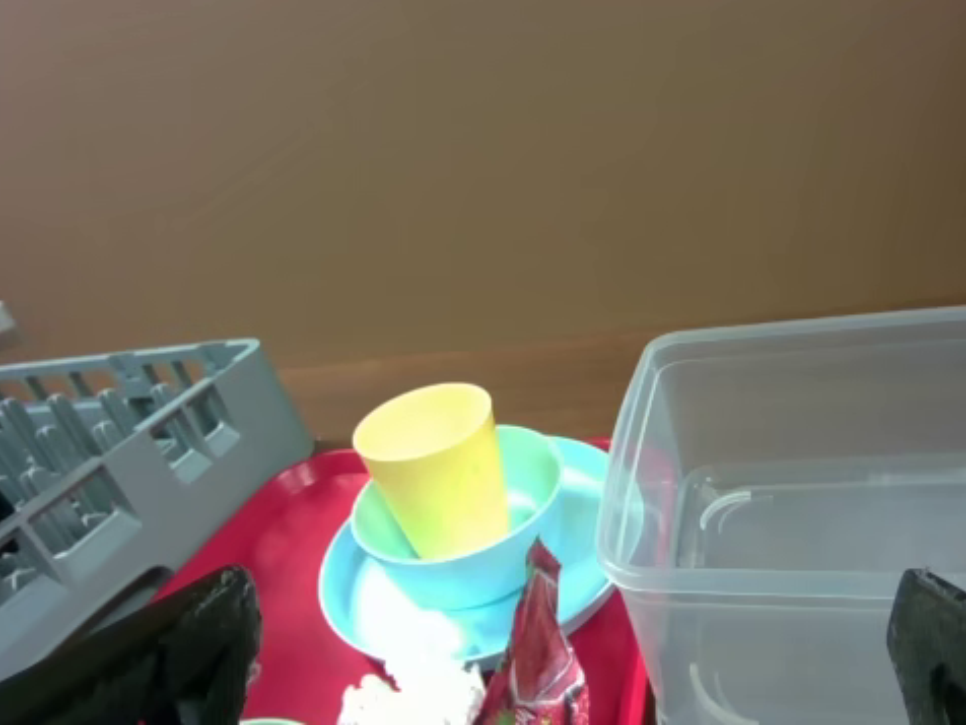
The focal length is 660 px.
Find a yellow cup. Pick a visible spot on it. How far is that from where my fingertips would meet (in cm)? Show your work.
Where the fingertips would meet: at (572, 599), depth ≈ 9.5 cm
Yellow cup: at (443, 419), depth ≈ 36.1 cm
Ahead = object depth − fingertip depth = 36.1 − 9.5 = 26.6 cm
Right of the fingertips ≈ -7.1 cm
Down from the fingertips ≈ -0.1 cm
Straight-line distance = √(ahead² + right² + down²) = √(26.6² + (-7.1)² + (-0.1)²) = 27.5 cm
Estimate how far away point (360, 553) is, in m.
0.382
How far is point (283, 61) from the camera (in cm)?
57.1
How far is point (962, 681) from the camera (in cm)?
7.8
